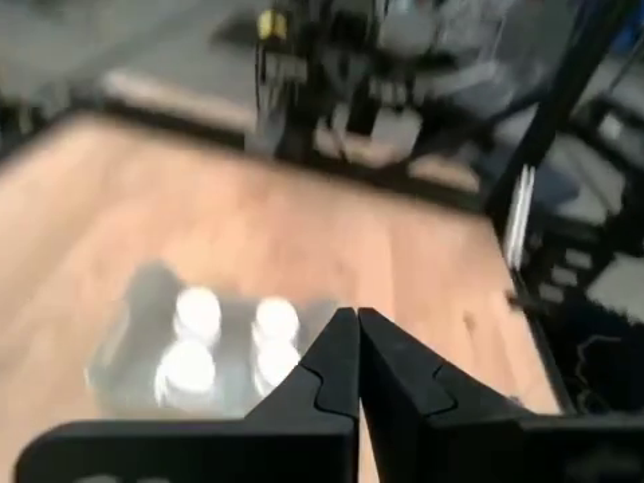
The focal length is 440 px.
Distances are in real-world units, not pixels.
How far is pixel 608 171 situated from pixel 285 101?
23.77 inches

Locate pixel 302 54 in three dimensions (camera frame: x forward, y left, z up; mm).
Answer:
(504, 23, 217)

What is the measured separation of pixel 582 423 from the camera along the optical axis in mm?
35

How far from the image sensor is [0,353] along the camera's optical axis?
1.193ft

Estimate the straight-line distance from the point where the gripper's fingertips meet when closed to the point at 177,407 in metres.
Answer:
0.227

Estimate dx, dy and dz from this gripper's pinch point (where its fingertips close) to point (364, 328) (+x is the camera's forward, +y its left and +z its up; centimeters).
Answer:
(-1.7, -0.1, 0.2)

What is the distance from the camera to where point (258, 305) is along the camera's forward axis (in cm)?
41.5

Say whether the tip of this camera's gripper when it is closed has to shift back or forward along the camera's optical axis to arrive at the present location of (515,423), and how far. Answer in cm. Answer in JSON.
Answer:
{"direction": "back", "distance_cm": 7.2}

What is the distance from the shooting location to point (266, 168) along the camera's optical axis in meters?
0.720

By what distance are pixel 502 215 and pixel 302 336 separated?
498mm

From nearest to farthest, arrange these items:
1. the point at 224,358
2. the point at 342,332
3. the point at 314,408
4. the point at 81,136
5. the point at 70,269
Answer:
1. the point at 314,408
2. the point at 342,332
3. the point at 224,358
4. the point at 70,269
5. the point at 81,136

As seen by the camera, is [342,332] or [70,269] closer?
[342,332]

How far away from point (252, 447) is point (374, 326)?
0.061 metres

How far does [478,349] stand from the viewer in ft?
1.687

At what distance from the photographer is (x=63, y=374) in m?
0.363

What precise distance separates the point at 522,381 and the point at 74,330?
1.557ft

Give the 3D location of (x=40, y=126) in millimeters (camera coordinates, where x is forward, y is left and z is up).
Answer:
(630, 416, 170)

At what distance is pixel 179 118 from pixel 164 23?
2903mm

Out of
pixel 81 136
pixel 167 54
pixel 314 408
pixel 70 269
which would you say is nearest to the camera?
pixel 314 408

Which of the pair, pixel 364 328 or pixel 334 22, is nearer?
pixel 364 328

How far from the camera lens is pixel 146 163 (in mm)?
646

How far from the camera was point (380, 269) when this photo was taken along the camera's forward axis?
588 millimetres

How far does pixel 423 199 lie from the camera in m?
0.765

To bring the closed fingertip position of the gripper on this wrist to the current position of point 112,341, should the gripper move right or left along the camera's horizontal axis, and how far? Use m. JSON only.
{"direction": "left", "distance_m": 0.168}

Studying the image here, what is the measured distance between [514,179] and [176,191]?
1.780 feet

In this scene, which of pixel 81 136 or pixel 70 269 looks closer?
pixel 70 269

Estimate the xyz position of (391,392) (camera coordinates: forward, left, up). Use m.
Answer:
(0.074, -0.012, -0.026)
